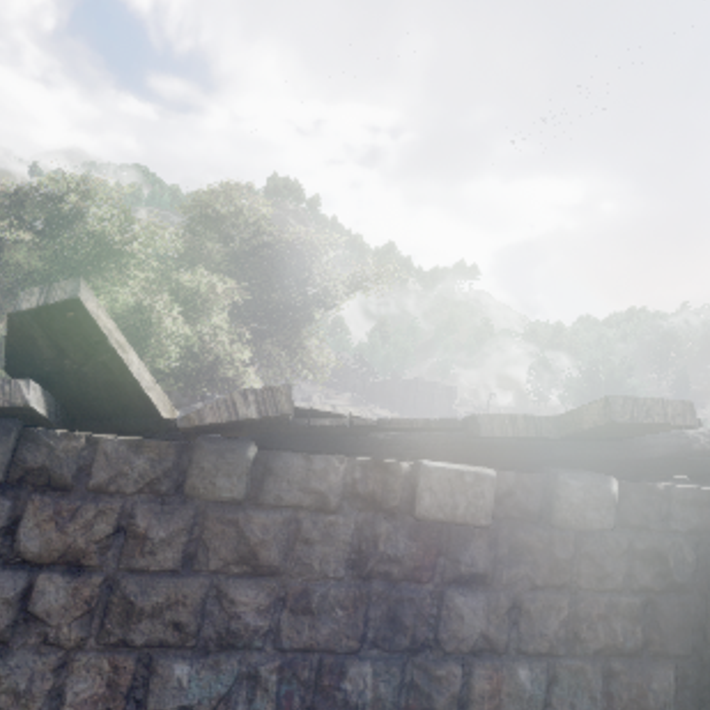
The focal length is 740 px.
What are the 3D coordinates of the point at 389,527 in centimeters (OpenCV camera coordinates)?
(27, 110, 508)

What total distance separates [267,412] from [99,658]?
167cm

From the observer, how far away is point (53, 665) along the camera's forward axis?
4.74 meters

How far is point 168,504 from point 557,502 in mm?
2535

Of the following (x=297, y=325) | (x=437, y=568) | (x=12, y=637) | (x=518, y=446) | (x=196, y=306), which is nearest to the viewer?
(x=12, y=637)

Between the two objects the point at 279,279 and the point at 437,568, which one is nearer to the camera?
the point at 437,568

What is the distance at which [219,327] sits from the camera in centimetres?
2157

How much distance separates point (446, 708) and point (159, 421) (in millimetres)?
2670

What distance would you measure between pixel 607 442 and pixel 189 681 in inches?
134

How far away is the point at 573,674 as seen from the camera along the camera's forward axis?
17.1 ft

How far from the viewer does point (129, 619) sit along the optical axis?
4.81 metres

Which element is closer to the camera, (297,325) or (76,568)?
(76,568)

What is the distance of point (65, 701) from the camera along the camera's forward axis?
474 centimetres

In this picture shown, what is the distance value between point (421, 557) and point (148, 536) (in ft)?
5.60

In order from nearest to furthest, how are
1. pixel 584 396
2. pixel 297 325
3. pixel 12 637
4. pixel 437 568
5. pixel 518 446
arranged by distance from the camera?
pixel 12 637
pixel 437 568
pixel 518 446
pixel 297 325
pixel 584 396

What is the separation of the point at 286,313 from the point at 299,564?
88.6 feet

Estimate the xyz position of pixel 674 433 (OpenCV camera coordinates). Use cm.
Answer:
(274, 66, 610)

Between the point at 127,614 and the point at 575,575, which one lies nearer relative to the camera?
the point at 127,614

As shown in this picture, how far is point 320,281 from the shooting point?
95.9 ft

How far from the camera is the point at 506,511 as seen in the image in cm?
523

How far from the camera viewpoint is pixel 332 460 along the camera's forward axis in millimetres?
5050

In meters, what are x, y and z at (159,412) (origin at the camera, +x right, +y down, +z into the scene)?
(-1.33, 0.37, 5.57)

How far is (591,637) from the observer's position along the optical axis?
525 cm
